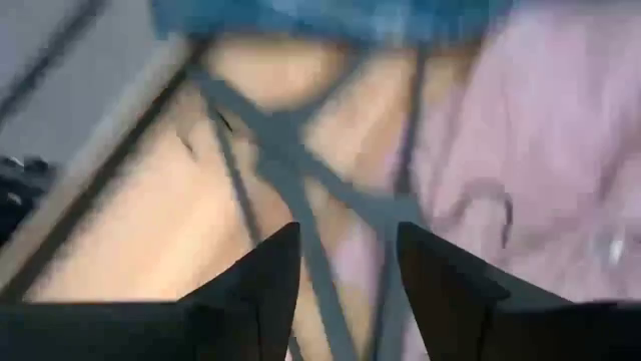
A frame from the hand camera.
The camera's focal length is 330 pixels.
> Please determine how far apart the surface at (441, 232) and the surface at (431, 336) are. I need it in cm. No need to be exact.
I get 21 centimetres.
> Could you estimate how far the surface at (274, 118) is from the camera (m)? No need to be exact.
0.33 metres or so.
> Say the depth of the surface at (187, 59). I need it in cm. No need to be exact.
It's roughly 34 centimetres from the lens.
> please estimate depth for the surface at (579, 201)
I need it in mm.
Somewhere near 266 millimetres.
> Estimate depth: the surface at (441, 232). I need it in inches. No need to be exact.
About 11 inches from the camera.
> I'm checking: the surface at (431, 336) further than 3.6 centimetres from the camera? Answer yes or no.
Yes.
